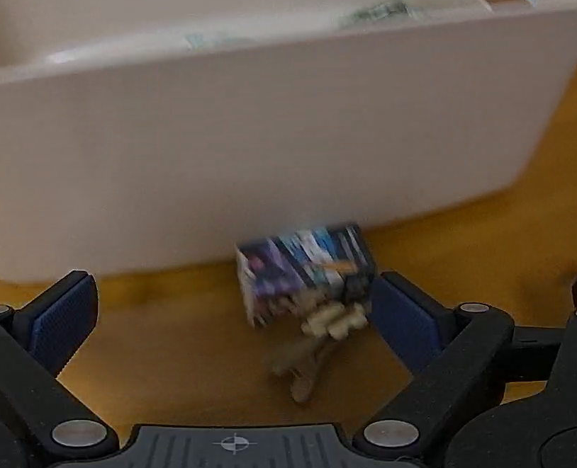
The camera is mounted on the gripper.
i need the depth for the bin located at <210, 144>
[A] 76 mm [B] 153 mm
[B]
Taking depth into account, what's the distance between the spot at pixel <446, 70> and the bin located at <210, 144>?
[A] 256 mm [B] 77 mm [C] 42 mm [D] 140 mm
[B]
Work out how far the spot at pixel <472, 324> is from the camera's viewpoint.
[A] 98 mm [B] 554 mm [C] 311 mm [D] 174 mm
[A]
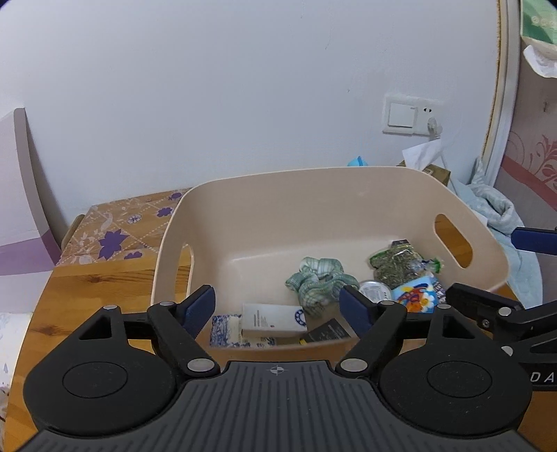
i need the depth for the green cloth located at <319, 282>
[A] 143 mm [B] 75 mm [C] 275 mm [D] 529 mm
[C]
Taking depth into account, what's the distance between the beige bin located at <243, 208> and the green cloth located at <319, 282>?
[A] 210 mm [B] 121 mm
[B]
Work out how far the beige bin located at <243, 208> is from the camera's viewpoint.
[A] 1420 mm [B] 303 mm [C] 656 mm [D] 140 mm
[B]
